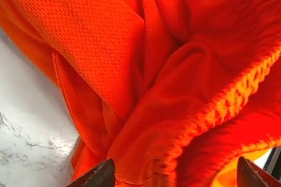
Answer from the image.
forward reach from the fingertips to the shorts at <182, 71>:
66 mm
